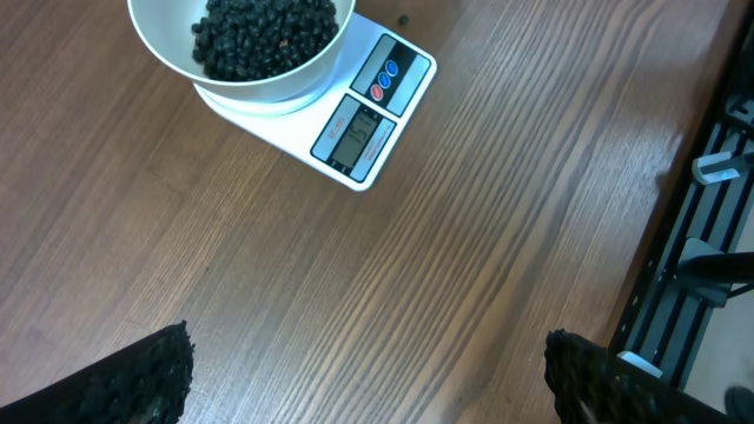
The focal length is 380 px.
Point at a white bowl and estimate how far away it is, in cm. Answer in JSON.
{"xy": [163, 18], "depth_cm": 29.6}
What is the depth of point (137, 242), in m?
0.342
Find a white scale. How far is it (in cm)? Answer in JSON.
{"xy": [336, 127], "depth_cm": 34.6}
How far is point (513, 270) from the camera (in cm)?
35.5
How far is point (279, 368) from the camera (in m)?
0.330
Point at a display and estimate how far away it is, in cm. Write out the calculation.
Pixel: (357, 136)
Endpoints: (341, 162), (368, 117)
Span in pixels = √((368 - 341)² + (162 - 117)²) = 52 px
Real span ≈ 5.0 cm
Depth = focal length × real span / span in pixels = 380 × 5.0 / 52 = 36.5 cm
